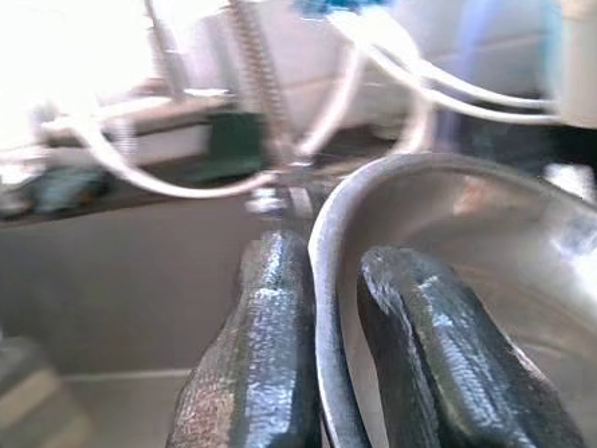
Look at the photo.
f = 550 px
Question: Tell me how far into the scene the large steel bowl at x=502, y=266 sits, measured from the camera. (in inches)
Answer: Roughly 7.3 inches.

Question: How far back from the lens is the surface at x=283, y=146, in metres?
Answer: Roughly 0.320 metres.

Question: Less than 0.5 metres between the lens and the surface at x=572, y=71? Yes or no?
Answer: Yes.

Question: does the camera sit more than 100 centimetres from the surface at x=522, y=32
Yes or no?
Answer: No.

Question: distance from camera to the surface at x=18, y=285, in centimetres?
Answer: Roughly 55.4 centimetres.

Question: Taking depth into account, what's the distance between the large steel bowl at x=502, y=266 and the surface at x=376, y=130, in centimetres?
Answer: Roughly 27.8 centimetres.

